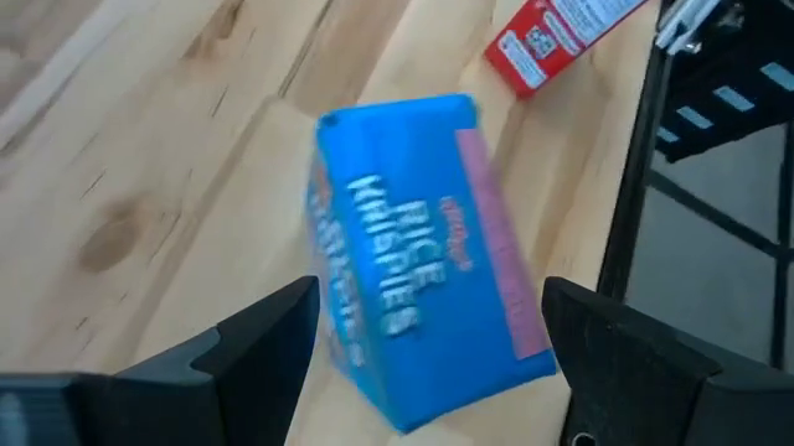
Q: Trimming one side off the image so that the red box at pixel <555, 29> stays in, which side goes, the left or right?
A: left
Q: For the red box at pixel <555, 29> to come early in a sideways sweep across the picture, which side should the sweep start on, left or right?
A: right
